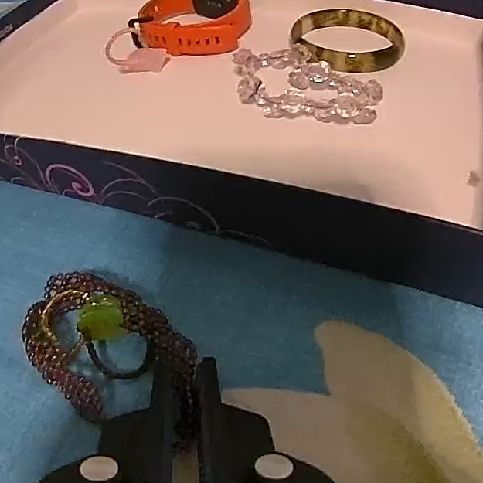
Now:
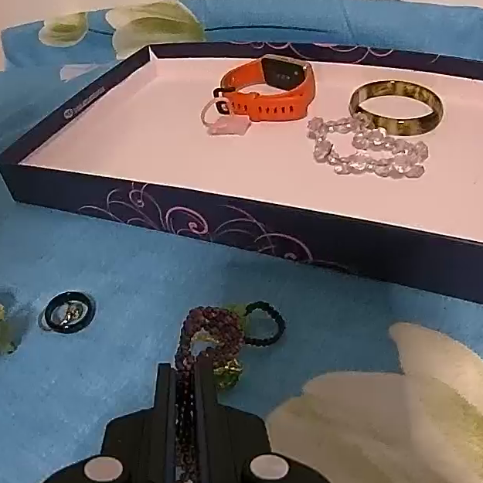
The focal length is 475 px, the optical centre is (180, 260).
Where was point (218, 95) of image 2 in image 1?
[133, 26]
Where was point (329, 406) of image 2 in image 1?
hidden
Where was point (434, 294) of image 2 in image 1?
[381, 282]
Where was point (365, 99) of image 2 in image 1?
[309, 30]
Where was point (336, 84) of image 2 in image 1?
[276, 13]
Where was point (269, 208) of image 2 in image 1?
[158, 166]
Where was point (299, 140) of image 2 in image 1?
[223, 76]
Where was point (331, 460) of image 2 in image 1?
out of view
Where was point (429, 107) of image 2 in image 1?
[387, 39]
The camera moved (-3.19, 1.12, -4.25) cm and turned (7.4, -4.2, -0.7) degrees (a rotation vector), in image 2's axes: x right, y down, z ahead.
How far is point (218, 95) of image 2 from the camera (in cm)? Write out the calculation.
Match in image 1: (133, 26)
Lens distortion: too large to triangulate
Estimated depth ≈ 30.9 cm
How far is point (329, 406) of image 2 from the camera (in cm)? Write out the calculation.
Match in image 1: hidden, so can't triangulate
Estimated depth ≈ 15.3 cm
